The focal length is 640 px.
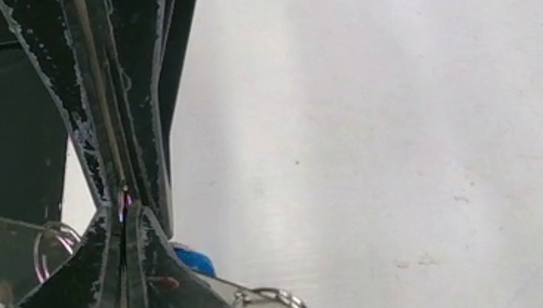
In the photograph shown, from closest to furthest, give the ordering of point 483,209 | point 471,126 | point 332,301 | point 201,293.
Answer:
point 201,293 < point 332,301 < point 483,209 < point 471,126

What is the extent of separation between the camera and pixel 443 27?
0.446m

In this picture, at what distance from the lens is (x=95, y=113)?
0.455 ft

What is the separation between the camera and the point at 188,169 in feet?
1.282

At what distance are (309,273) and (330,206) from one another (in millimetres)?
42

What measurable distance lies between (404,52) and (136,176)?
31.5cm

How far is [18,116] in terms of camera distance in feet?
1.376

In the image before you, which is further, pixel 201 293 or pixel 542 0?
pixel 542 0

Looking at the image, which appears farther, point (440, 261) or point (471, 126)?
point (471, 126)

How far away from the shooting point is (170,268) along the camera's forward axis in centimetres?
10.2

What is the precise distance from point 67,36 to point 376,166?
0.913ft

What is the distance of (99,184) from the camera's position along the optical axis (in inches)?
5.92

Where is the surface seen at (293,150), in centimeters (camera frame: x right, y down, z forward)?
(1.1, -0.2, 39.6)

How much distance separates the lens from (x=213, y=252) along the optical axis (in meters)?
0.360

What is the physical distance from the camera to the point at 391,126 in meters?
0.404

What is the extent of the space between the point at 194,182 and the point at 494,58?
201 millimetres

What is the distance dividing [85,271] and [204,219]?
10.82 inches

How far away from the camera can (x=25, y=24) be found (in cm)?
12.8

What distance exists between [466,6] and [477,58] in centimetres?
4.5

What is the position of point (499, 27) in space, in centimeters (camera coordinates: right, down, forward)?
(14.0, -8.1, 44.4)

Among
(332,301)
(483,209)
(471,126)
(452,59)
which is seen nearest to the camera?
(332,301)

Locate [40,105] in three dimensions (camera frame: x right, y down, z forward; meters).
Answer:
(-0.161, -0.034, 0.425)

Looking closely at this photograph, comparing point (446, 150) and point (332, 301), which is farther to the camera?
point (446, 150)
